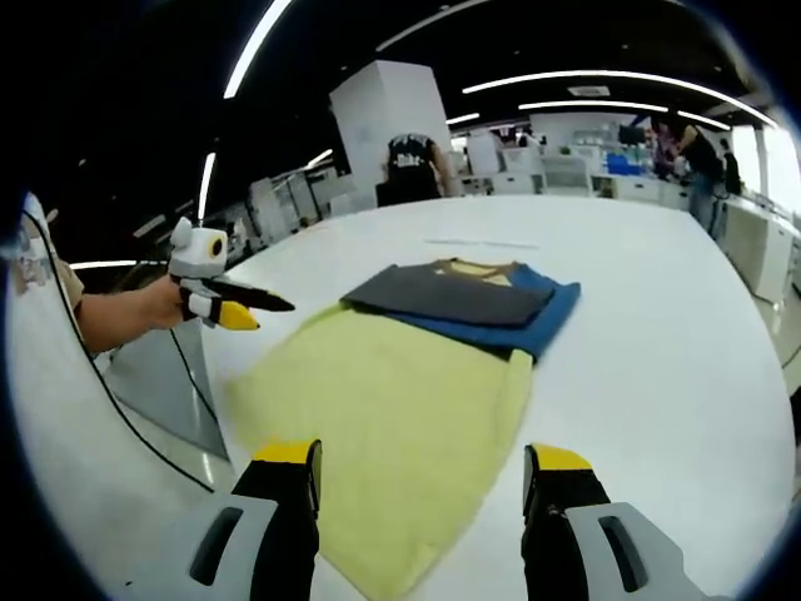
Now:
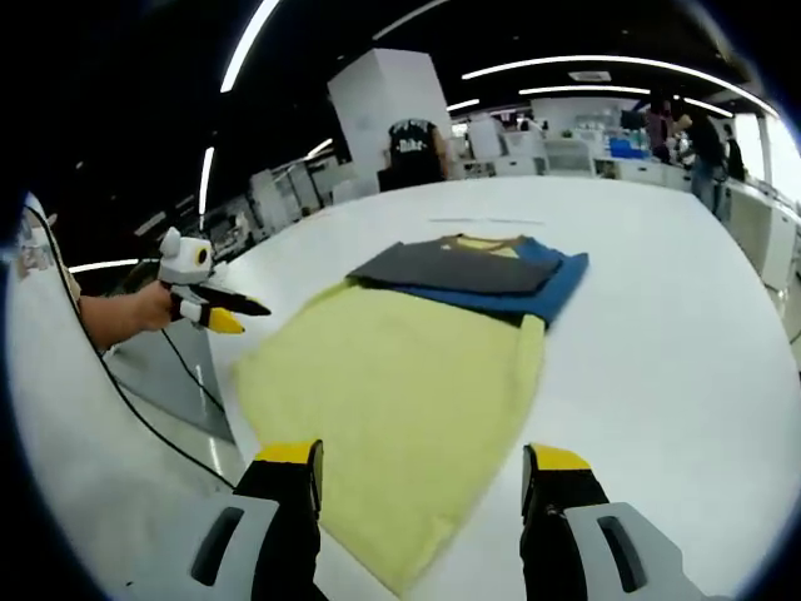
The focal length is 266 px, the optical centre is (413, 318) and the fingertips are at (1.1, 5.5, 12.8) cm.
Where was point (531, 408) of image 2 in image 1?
[515, 440]
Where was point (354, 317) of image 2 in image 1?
[348, 342]
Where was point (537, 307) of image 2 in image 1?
[526, 341]
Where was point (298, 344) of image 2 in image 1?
[293, 367]
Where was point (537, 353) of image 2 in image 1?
[524, 387]
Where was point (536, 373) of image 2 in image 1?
[522, 406]
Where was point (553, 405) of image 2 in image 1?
[540, 434]
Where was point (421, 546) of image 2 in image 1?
[409, 567]
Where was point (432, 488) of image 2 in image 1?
[419, 516]
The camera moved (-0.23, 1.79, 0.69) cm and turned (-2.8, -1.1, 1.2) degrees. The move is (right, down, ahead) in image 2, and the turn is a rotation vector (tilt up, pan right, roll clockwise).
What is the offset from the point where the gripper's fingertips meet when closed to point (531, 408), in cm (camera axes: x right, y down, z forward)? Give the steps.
Match in image 1: (515, 440)
Lens distortion: too large to triangulate
Depth ≈ 16.2 cm
Right of the camera ≈ 8.1 cm
Down from the camera ≈ 6.2 cm
From the fingertips = (right, down, depth) − fingertips = (8.1, 6.2, 16.2) − (1.1, 5.5, 12.8) = (7.0, 0.7, 3.4) cm
Between the fingers? no
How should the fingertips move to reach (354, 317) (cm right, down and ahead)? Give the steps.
Match in image 1: (348, 342)
Lens distortion: too large to triangulate
Depth ≈ 32.5 cm
Right of the camera = (x − centre x) × depth / focal length = (354 − 413) × 32.5 / 266 = -7.2 cm
Down from the camera = (y − centre y) × depth / focal length = (317 − 318) × 32.5 / 266 = -0.1 cm
From the fingertips = (right, down, depth) − fingertips = (-7.2, -0.1, 32.5) − (1.1, 5.5, 12.8) = (-8.3, -5.6, 19.7) cm
Between the fingers? no
